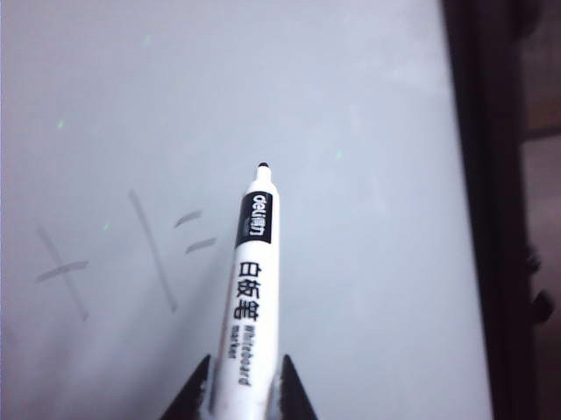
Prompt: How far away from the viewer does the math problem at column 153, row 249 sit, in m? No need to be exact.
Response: I'd estimate 0.36 m.

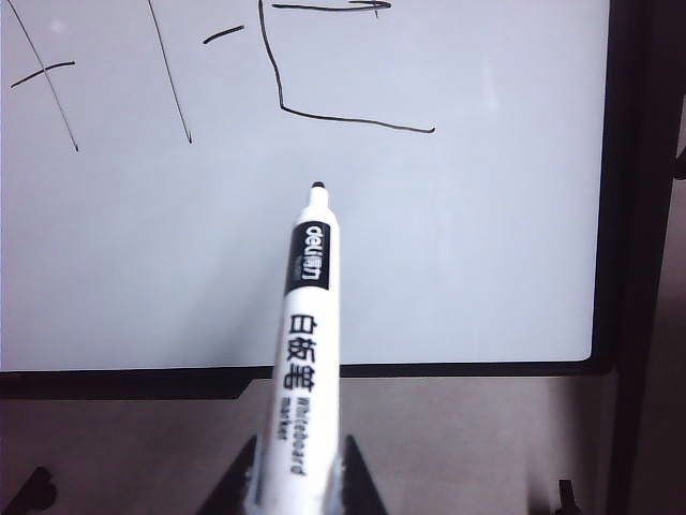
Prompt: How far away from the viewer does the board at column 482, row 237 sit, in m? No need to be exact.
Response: I'd estimate 0.36 m.

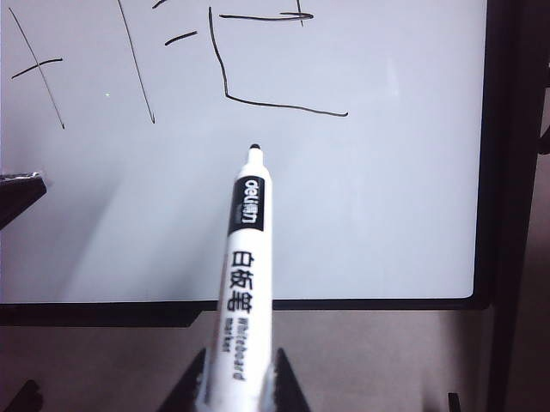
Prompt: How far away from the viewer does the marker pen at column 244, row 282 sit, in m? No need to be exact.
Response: I'd estimate 0.10 m.

